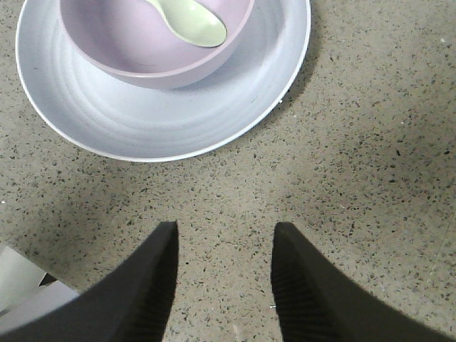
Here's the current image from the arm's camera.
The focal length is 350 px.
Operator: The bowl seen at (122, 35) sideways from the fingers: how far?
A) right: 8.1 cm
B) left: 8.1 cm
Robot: B
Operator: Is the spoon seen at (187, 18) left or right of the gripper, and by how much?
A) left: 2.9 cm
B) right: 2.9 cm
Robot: A
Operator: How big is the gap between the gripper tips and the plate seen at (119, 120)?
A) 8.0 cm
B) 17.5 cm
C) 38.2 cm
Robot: B
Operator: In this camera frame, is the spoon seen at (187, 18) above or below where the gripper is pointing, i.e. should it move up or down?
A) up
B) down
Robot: A
